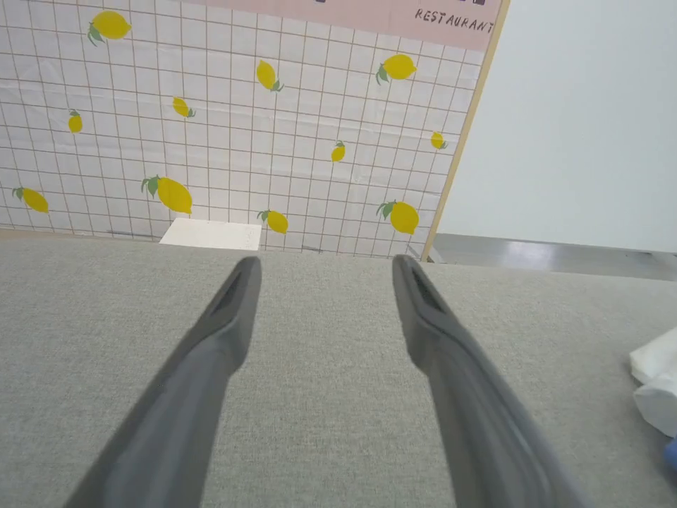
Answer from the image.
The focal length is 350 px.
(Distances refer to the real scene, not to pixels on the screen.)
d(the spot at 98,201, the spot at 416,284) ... 960 mm
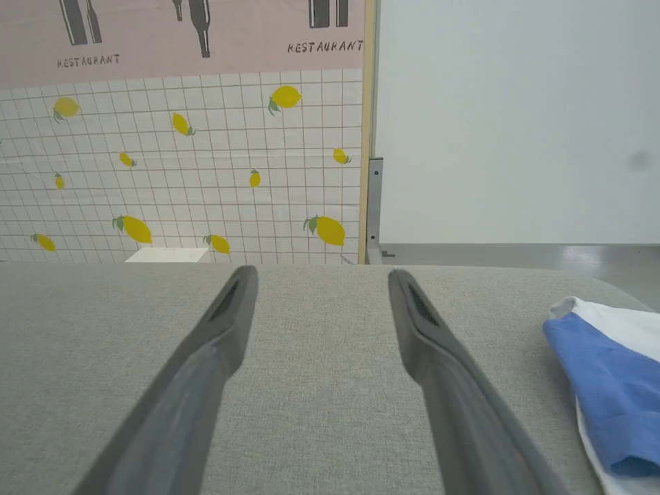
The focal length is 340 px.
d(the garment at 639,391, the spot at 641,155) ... 1128 mm
